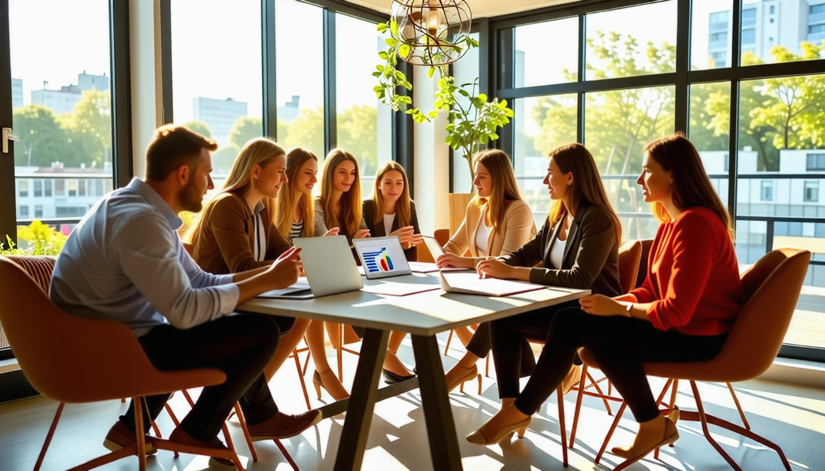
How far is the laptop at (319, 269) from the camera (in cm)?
242.4
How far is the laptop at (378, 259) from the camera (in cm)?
291.2
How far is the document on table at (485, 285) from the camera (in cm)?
255.3
